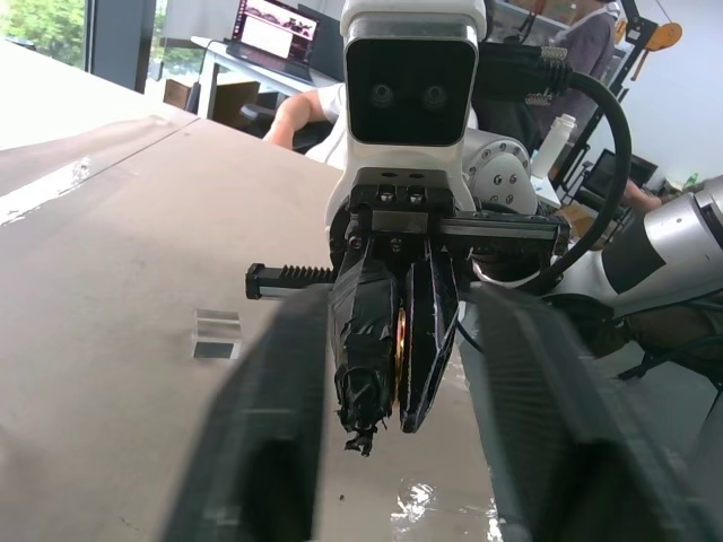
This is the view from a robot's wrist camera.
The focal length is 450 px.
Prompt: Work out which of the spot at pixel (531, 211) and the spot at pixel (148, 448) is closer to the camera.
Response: The spot at pixel (148, 448)

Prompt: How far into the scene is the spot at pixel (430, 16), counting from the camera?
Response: Roughly 13 cm

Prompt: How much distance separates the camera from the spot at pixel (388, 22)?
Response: Roughly 13 cm

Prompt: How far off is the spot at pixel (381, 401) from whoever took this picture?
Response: Roughly 10 cm

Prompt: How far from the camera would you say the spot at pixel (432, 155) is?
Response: Roughly 16 cm

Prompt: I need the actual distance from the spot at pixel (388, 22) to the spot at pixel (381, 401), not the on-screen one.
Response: Roughly 11 cm

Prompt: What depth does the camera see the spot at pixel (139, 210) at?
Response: Roughly 40 cm

